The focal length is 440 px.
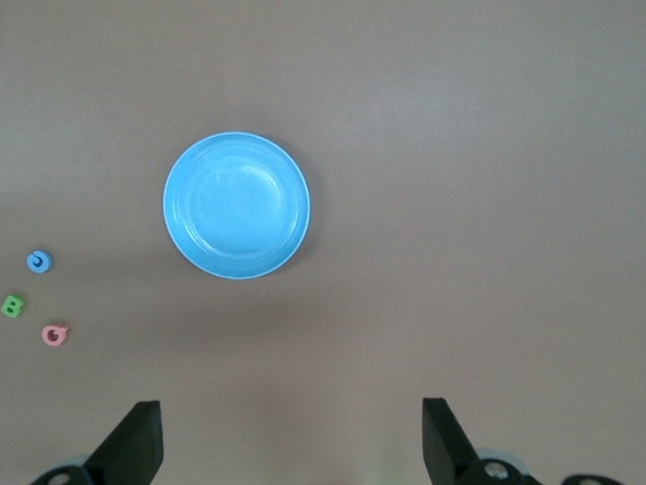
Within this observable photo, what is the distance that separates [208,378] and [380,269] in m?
0.306

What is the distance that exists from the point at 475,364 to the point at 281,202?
368mm

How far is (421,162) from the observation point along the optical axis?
60.2 cm

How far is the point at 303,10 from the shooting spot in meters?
0.575

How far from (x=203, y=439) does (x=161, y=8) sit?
625mm

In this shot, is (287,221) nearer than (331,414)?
Yes

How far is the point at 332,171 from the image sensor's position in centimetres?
60.7

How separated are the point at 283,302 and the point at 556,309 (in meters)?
0.391

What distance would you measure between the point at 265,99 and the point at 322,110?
0.078 meters

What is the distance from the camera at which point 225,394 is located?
0.666m

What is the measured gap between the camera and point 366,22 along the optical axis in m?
0.575

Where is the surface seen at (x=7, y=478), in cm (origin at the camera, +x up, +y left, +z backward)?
(-38.3, 51.2, -70.5)

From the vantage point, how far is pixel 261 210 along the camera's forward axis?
24.09 inches

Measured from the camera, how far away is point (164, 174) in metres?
0.614

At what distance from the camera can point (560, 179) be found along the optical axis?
599 mm

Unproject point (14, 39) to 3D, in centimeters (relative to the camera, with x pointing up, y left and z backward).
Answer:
(27.4, 41.6, -59.1)

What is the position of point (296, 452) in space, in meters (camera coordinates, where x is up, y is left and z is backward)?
(-0.326, 0.042, -0.679)

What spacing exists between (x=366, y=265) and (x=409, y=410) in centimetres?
23.3

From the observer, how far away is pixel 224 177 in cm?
60.7

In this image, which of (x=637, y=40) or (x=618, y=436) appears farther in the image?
(x=618, y=436)

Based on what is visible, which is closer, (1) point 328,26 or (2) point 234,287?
(1) point 328,26
